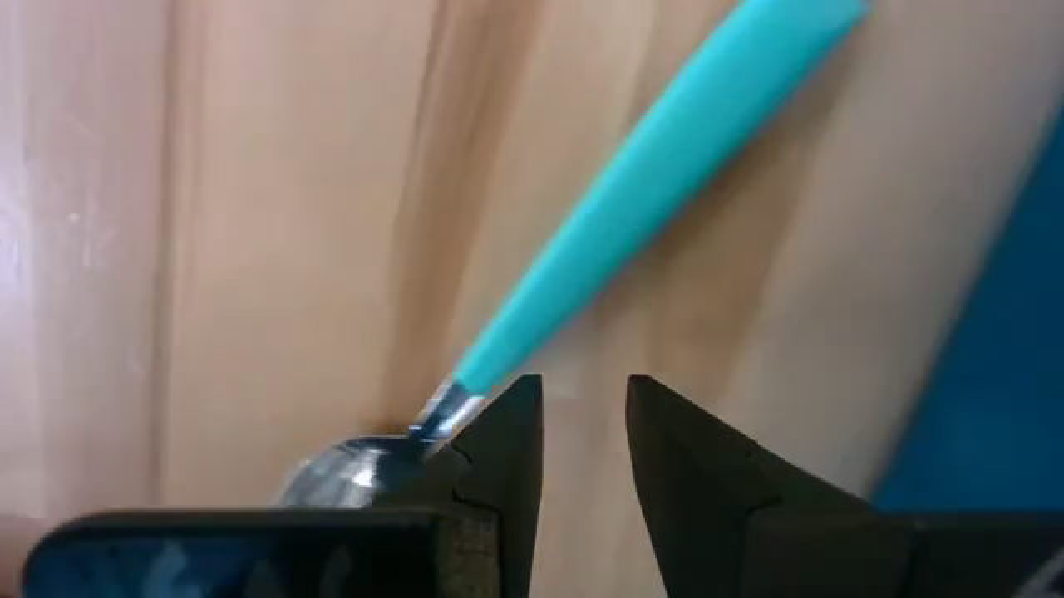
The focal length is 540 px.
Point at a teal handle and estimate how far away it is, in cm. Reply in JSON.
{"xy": [773, 39], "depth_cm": 9.9}
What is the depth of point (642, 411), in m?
0.091
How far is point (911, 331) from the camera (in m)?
0.130
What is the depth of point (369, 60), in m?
0.115
